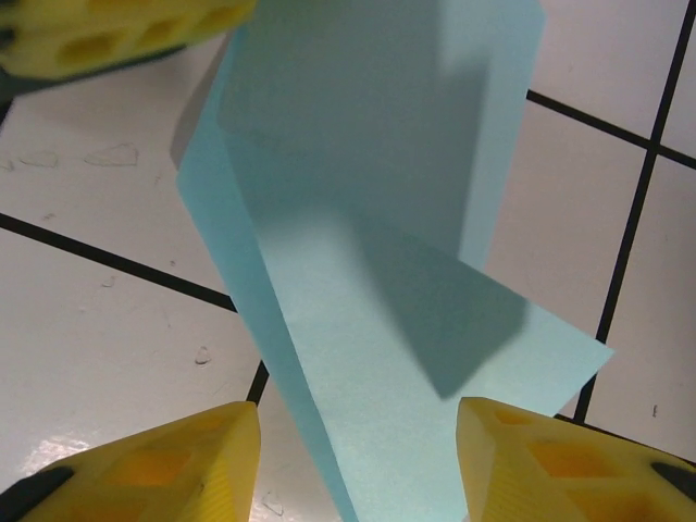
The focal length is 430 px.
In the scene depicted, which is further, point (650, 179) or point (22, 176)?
point (650, 179)

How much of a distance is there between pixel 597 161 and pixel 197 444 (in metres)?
0.15

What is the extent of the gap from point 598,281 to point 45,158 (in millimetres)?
179

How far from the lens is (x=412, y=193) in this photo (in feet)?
0.45

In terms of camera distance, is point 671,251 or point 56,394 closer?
point 56,394

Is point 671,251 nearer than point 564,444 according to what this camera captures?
No

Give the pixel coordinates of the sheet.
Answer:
(370, 283)

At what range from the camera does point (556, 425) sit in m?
0.08

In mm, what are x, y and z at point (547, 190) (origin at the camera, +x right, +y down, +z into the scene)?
(67, -25, 143)

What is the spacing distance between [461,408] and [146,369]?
0.09 meters

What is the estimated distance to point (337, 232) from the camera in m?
0.13

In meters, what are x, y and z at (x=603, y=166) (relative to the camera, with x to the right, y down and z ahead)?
(0.088, -0.034, 0.146)

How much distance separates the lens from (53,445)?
12.0 centimetres

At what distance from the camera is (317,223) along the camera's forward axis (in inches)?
5.22

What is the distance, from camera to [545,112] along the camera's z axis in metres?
0.15

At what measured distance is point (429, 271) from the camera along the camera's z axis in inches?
5.32

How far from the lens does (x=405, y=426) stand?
131 mm

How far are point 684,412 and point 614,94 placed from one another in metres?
0.11
